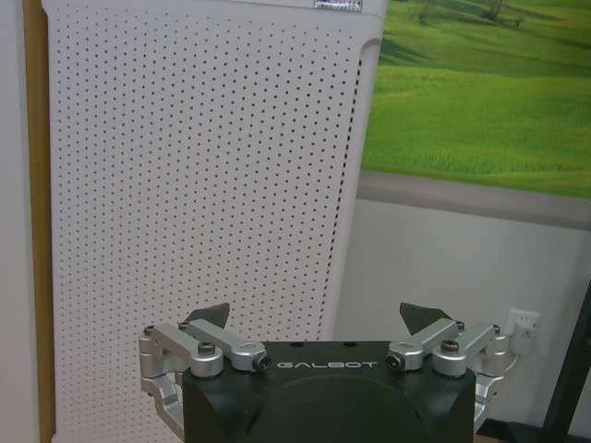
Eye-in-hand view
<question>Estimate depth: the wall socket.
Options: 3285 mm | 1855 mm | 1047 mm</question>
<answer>1047 mm</answer>
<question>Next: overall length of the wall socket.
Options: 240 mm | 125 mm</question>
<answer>125 mm</answer>
